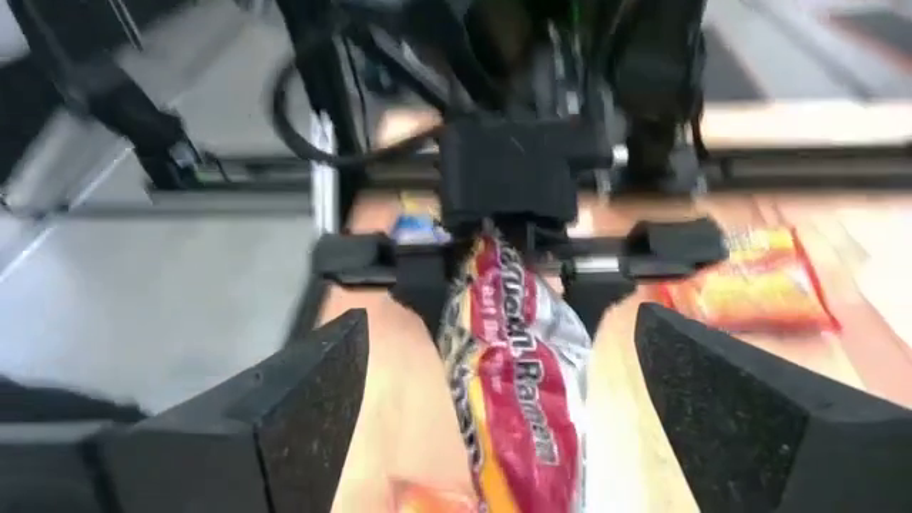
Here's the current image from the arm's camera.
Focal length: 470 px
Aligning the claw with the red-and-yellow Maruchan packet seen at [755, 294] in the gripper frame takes 24.9 centimeters to the right and 11.5 centimeters down.
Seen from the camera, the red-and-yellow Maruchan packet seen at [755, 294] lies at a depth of 40.1 centimeters.
